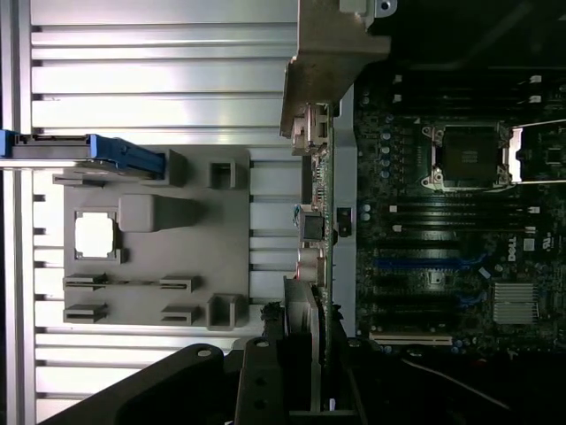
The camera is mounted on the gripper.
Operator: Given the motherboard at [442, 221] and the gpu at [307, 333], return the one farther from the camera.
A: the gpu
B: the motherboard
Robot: B
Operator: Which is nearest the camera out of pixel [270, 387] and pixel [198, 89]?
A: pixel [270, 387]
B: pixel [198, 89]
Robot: A
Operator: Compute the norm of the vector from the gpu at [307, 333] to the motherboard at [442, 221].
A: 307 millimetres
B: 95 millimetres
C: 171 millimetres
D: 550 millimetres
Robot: A
